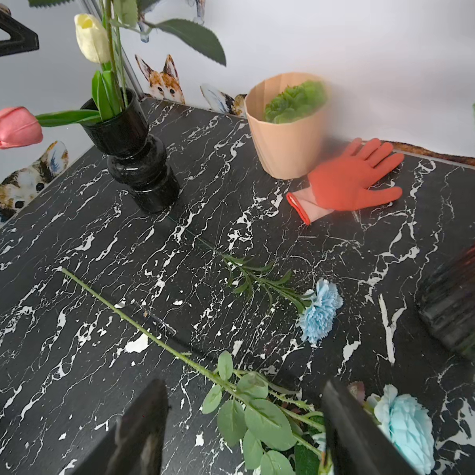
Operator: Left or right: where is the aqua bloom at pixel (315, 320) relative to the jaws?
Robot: Right for the aqua bloom at pixel (315, 320).
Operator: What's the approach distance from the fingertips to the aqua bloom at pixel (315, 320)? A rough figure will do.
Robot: I'd say 17 cm.
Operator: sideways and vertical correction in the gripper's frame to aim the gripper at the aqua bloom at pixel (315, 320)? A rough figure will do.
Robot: You'd move 8 cm right and 12 cm down.
